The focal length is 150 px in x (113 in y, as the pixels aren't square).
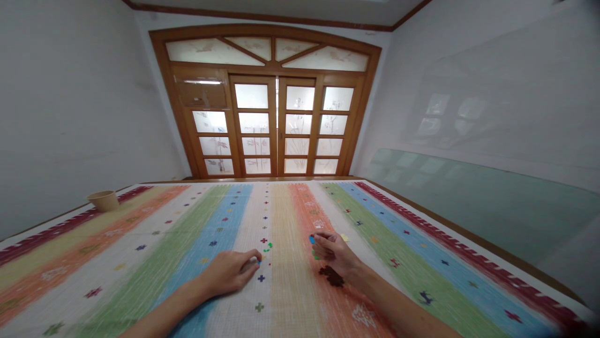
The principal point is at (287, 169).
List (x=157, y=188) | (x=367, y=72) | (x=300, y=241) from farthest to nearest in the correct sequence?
(x=367, y=72), (x=157, y=188), (x=300, y=241)

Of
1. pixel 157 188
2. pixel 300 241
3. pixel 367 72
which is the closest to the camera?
pixel 300 241

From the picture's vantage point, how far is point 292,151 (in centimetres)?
240.0

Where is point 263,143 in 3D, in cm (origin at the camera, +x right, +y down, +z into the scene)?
(-37.6, -55.0, 228.0)

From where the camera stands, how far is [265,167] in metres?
2.545

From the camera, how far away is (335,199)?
71.9cm

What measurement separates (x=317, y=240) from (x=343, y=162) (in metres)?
2.465

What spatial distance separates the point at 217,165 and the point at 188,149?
0.512m

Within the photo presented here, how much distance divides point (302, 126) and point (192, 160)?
1.874 m

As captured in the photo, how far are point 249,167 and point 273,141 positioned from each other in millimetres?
723

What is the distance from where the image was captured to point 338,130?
224.2 cm

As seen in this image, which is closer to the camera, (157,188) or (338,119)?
(157,188)

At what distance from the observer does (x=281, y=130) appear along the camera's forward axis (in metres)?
2.166

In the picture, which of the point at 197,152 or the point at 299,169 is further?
the point at 299,169

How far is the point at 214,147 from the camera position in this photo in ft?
7.342

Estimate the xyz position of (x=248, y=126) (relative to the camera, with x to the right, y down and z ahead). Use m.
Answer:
(-0.550, -0.825, 2.091)

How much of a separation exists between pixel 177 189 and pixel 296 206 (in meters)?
0.659

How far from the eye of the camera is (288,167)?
2.542 meters

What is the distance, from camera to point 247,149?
7.617 ft

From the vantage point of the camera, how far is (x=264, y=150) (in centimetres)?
235.2

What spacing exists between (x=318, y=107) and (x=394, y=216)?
6.588ft

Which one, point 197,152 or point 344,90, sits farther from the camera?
point 197,152

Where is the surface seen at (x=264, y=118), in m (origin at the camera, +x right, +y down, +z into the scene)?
(-0.317, -0.969, 2.081)
